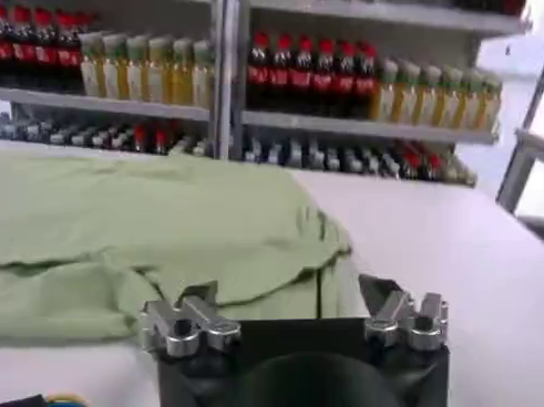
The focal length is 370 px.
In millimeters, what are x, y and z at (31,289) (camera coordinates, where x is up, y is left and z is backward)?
(-63, 177, -272)

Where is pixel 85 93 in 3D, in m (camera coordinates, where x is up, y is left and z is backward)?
(0.371, 0.628, -1.256)

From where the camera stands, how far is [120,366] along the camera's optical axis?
0.737 ft

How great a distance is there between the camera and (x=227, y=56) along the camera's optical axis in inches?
42.70

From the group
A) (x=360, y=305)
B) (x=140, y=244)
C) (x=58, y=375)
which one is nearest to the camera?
(x=58, y=375)

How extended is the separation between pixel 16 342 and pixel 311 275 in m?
0.219

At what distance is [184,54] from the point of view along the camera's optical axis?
47.92 inches

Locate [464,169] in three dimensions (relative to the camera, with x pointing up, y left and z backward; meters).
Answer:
(0.126, -0.720, -1.345)

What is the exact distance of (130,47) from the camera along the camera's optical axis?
120.4 cm

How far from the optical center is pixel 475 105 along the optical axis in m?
1.213

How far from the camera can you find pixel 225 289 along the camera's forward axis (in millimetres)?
299

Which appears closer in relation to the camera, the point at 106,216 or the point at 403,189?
the point at 106,216

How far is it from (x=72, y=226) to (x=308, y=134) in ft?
3.958

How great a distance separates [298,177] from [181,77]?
2.806 ft

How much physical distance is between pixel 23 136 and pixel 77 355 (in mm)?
1356

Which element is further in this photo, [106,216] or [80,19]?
[80,19]

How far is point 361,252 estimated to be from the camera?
1.220ft

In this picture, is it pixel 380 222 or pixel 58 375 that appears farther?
pixel 380 222

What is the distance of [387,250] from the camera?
0.381 meters

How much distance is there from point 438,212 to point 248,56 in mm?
917

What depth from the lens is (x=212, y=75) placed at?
1120 millimetres

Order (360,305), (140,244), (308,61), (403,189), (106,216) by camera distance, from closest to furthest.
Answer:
(360,305) < (140,244) < (106,216) < (403,189) < (308,61)

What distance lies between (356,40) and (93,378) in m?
1.484
